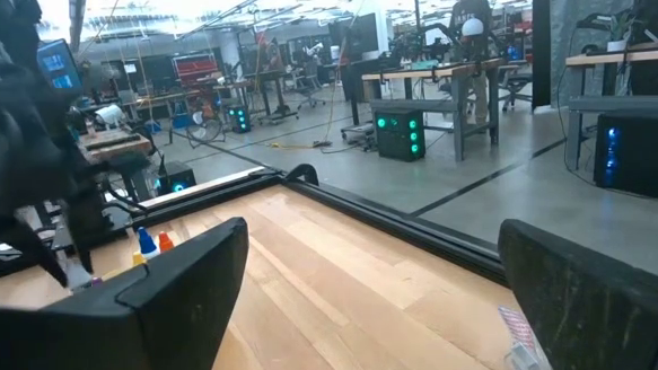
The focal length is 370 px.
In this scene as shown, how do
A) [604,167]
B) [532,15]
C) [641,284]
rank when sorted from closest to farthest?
1. [641,284]
2. [604,167]
3. [532,15]

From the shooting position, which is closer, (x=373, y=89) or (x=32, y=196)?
(x=32, y=196)

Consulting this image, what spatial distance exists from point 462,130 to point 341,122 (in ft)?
5.848

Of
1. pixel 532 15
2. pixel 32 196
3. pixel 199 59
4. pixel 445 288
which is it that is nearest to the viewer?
pixel 32 196

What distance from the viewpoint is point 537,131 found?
3598 mm

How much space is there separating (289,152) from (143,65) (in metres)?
2.061

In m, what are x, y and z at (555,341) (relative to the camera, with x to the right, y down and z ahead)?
(0.052, 0.036, 0.082)

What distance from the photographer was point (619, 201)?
2067 millimetres

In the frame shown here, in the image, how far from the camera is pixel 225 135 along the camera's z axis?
4668 mm

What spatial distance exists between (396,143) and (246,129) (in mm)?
2306

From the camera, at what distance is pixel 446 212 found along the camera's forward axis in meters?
2.275

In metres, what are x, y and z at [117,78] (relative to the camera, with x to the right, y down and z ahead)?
(-2.371, -1.198, 4.123)

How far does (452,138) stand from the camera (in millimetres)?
3842

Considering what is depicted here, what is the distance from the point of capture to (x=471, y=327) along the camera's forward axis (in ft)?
1.052

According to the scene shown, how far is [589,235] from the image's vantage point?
180.1 centimetres

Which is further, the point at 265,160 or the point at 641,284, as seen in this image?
the point at 265,160

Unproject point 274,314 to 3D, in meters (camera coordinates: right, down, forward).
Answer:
(-0.057, 0.137, 0.388)

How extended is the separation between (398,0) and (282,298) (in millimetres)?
4507

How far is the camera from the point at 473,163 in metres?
3.042

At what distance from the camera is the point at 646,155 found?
211.6 centimetres

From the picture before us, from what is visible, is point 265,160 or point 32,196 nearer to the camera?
point 32,196

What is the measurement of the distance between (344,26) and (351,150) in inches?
71.59

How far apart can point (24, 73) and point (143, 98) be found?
4537mm
